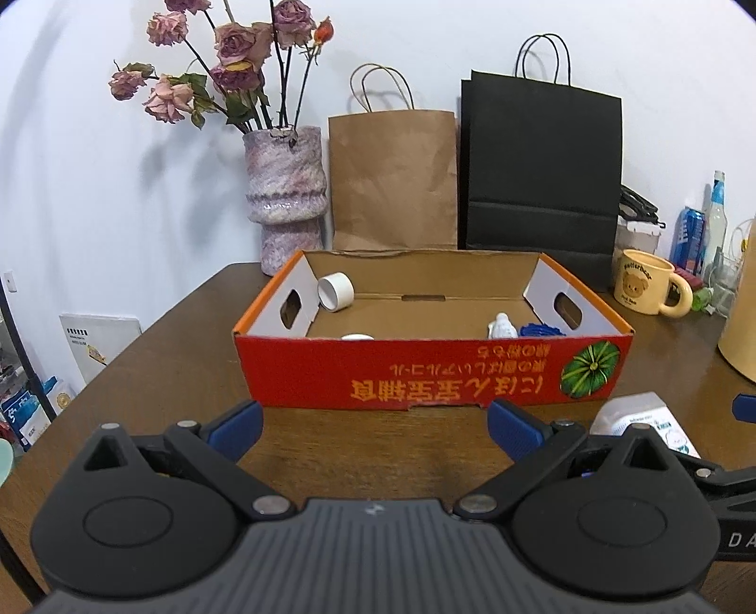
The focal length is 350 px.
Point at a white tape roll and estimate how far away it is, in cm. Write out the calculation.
Location: (336, 292)
Opposite edges: (329, 275), (342, 310)
Size in pixels = sqrt((342 - 329)^2 + (310 - 275)^2) = 37 px
Physical size ≈ 4.6 cm
Depth = focal length * physical size / size in pixels = 350 * 4.6 / 37 = 43.5 cm
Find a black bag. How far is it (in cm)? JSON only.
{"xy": [541, 166], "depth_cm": 44.2}
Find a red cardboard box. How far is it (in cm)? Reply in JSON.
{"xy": [425, 373], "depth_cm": 25.7}
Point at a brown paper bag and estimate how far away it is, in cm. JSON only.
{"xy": [392, 180], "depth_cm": 52.1}
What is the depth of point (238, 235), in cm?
65.8
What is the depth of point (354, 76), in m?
0.503
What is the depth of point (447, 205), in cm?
52.2
